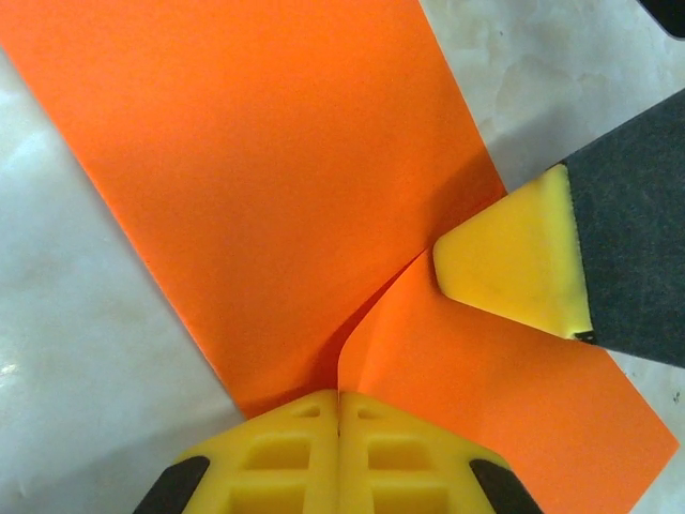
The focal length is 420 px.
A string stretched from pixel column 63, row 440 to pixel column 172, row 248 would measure 4 centimeters.
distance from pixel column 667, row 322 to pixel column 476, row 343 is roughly 5 centimeters
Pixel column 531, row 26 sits 14 centimeters from the camera.
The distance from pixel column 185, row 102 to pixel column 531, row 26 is 12 centimeters.
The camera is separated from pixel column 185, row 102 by 9 centimeters.
